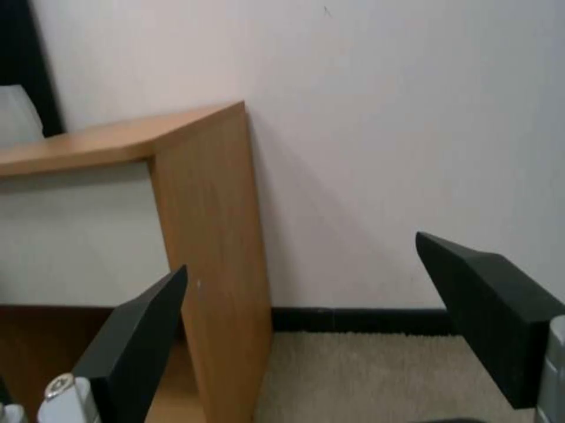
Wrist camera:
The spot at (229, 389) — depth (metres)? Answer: Approx. 0.496 metres
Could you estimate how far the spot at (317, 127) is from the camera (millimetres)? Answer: Approx. 583 millimetres
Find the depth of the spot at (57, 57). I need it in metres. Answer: Approx. 0.672 metres
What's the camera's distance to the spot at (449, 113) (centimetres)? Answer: Approx. 51.2 centimetres
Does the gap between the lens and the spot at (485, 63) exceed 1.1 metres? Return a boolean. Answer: False
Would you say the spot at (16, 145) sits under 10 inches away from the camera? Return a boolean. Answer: False
